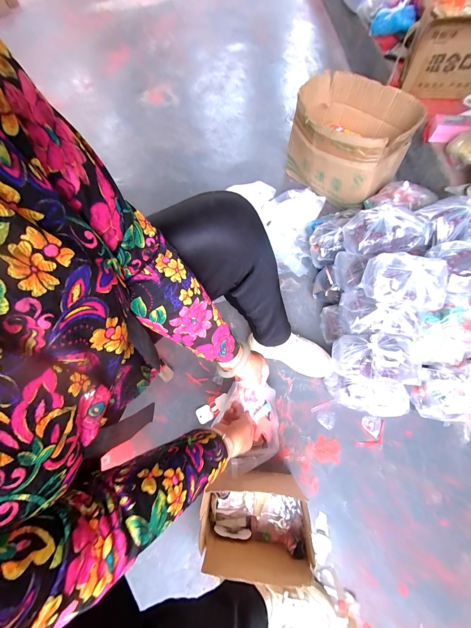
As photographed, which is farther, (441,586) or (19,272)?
(441,586)

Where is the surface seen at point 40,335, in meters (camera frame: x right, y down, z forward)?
(-0.136, 0.015, 0.168)

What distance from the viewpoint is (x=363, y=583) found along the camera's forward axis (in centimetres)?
51.2

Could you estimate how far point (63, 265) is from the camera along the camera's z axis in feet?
0.574

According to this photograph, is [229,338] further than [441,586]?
No

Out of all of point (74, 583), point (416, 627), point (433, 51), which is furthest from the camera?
point (433, 51)

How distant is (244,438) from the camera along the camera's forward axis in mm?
415

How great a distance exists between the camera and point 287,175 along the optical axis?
39.62 inches

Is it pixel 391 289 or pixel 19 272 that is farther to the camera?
pixel 391 289

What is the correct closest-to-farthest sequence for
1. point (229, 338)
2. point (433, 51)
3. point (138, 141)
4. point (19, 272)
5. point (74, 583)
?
1. point (19, 272)
2. point (74, 583)
3. point (229, 338)
4. point (433, 51)
5. point (138, 141)

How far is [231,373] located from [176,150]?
1.155 meters

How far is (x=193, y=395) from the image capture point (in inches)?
26.82

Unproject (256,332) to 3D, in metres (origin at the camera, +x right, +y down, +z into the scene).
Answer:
(0.053, 0.046, 0.591)

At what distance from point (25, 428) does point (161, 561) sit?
61.9 centimetres

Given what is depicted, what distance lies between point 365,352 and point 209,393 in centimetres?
41.7

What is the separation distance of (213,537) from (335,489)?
0.303 metres

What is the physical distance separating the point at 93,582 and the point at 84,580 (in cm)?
1.4

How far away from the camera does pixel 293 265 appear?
832 millimetres

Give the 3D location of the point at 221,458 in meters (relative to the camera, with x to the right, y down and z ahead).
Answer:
(-0.021, 0.216, 0.357)

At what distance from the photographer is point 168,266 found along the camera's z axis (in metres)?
0.304

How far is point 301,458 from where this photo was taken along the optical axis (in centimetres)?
60.1

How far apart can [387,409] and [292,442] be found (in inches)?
9.73

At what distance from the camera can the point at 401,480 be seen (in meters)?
0.576
